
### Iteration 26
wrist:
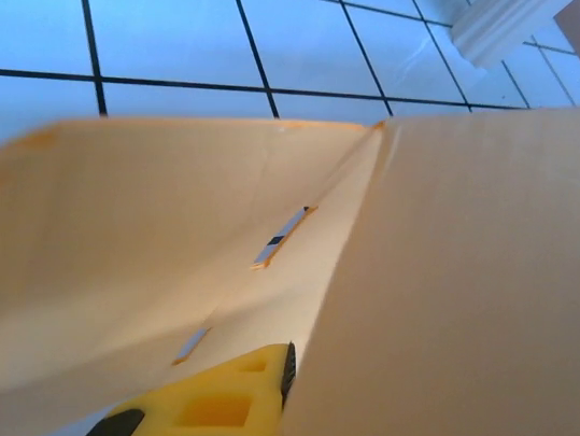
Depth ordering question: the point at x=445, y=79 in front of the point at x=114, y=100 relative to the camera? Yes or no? no
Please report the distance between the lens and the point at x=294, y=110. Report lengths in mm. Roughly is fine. 273 mm
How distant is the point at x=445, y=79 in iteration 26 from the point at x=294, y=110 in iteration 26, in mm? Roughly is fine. 178 mm

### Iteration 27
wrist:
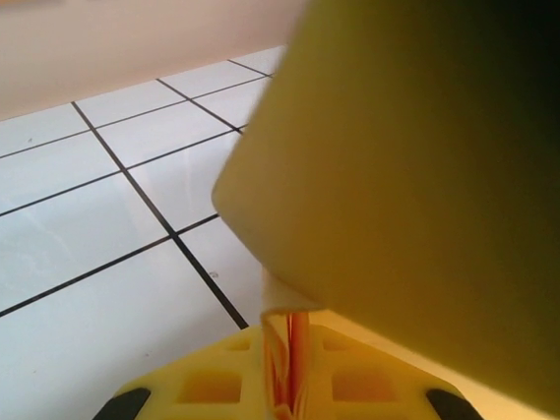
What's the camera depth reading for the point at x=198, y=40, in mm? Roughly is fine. 515 mm
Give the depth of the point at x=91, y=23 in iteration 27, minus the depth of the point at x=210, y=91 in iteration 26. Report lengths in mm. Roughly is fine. 192 mm
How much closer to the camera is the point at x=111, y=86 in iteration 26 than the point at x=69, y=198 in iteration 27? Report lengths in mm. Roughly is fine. 50 mm
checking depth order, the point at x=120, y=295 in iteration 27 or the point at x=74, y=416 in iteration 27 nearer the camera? the point at x=74, y=416 in iteration 27
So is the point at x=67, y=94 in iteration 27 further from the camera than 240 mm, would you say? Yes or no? yes
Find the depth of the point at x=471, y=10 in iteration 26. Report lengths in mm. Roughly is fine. 391 mm
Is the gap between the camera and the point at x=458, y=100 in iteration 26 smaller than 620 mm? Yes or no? yes
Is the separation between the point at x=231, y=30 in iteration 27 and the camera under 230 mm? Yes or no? no
